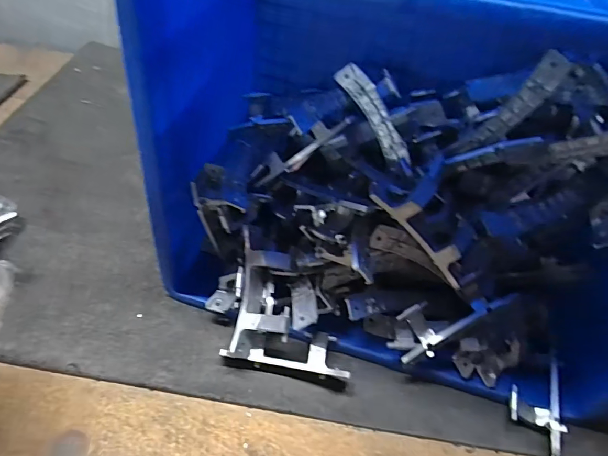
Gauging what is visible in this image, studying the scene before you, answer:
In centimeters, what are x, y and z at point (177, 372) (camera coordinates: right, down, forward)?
(-14.8, 16.8, 47.6)

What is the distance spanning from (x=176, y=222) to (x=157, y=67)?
0.615 feet

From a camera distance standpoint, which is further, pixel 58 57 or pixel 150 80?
pixel 58 57

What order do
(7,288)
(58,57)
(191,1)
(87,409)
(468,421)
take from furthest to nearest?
(58,57)
(468,421)
(87,409)
(191,1)
(7,288)

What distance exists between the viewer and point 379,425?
473 millimetres

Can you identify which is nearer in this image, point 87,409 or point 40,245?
point 87,409

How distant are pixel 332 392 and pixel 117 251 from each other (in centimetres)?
35.6

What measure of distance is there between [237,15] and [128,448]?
49.9cm

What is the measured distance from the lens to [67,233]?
0.60 m

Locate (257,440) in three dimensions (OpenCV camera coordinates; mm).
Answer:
(-50, 226, 440)

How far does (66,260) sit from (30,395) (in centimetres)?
19.3

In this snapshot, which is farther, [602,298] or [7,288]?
[602,298]

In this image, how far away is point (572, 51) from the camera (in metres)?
0.51

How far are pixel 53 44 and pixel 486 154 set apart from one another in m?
1.01

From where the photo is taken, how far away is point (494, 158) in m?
0.49

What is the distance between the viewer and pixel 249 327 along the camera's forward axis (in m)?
0.46

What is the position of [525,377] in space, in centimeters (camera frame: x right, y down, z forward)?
(26.6, 18.1, 52.5)

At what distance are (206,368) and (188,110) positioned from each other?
11.58 inches

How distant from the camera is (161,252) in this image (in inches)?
19.15

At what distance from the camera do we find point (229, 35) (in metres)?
0.50

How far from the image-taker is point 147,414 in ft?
1.45

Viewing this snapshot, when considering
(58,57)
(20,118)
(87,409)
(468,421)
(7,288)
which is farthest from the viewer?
(58,57)

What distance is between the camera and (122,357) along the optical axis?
1.569ft
